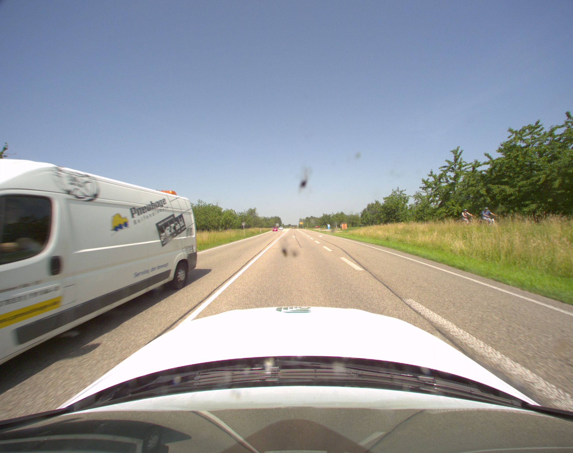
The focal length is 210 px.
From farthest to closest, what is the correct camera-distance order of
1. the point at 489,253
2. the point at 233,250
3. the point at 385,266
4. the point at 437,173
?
1. the point at 437,173
2. the point at 233,250
3. the point at 489,253
4. the point at 385,266

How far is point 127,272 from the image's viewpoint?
368 centimetres

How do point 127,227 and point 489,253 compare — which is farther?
point 489,253

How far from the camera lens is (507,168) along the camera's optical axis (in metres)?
17.0

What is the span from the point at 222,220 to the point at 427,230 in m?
45.6

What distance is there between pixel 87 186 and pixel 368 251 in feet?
40.2

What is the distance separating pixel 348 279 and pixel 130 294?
512 centimetres

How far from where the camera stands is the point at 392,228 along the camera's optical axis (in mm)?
22016

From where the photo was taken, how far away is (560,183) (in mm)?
15548

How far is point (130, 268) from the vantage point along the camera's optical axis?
3.74 m

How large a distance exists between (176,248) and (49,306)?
279 centimetres

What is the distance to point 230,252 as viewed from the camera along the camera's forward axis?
44.9 feet

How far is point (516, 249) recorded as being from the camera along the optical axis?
7542 millimetres

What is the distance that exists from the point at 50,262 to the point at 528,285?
863 centimetres

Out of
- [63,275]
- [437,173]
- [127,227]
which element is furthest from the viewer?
[437,173]

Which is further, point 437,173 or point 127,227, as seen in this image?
point 437,173

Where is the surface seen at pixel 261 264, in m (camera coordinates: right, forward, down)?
(-1.22, 9.09, 1.63)

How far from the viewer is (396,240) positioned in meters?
18.2

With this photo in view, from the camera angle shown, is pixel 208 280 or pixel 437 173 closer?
pixel 208 280

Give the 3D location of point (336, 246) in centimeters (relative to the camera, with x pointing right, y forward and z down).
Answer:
(348, 1636, 159)

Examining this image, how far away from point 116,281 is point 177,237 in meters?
2.02

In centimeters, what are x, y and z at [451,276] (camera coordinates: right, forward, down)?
(459, 612, 143)

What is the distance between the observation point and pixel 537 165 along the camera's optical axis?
15726 mm
